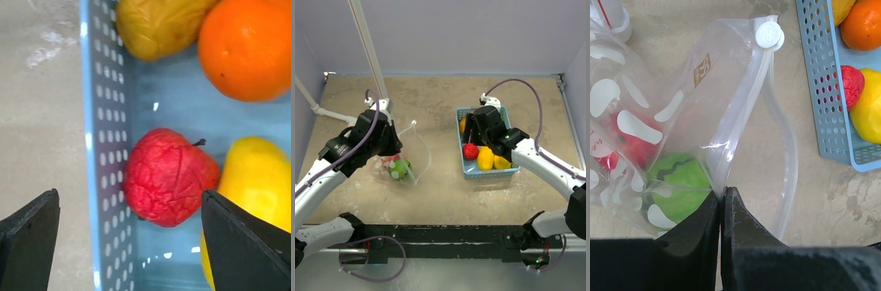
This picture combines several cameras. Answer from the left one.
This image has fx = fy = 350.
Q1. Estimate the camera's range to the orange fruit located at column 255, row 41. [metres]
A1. About 0.203 m.

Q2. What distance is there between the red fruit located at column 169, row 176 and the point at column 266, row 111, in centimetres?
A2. About 9.9 cm.

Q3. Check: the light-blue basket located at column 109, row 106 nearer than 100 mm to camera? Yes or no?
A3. No.

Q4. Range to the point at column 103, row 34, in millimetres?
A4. About 228 mm.

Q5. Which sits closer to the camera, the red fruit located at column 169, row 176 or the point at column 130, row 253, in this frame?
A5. The red fruit located at column 169, row 176.

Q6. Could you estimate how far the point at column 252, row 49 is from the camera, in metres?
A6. About 0.204 m.

